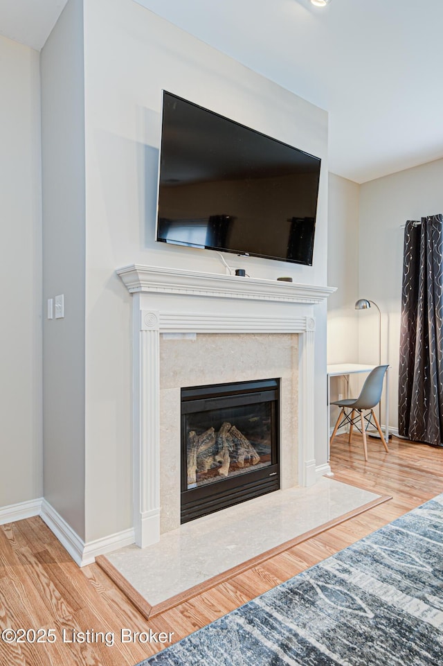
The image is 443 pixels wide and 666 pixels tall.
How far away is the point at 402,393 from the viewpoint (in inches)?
164

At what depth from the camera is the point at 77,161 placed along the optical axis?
202 cm

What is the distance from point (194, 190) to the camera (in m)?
2.21

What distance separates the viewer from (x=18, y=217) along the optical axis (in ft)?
8.01

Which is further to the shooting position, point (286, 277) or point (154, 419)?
point (286, 277)

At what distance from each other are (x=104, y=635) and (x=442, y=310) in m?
3.67

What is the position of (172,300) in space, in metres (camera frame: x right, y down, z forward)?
(-0.25, -0.17, 2.14)

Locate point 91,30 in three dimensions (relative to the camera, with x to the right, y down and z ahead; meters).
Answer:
(-0.62, -1.45, 1.97)

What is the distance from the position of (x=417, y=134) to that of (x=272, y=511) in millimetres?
3239

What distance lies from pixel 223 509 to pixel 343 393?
2461 millimetres

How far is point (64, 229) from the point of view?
2184mm

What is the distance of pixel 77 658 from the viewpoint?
1374 mm

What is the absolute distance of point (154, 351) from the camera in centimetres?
206

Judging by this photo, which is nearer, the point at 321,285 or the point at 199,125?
the point at 199,125

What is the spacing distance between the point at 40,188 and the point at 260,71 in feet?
5.22

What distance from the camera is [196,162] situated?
7.26 ft

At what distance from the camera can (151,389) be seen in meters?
2.06

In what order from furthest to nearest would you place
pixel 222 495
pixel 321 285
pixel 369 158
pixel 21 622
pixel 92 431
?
pixel 369 158 > pixel 321 285 > pixel 222 495 > pixel 92 431 > pixel 21 622

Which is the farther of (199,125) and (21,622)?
(199,125)

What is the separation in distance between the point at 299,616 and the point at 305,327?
1.72 m

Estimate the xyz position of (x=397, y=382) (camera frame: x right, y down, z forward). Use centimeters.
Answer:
(184, 52, 430)

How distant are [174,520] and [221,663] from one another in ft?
2.94

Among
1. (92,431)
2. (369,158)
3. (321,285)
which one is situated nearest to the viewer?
(92,431)
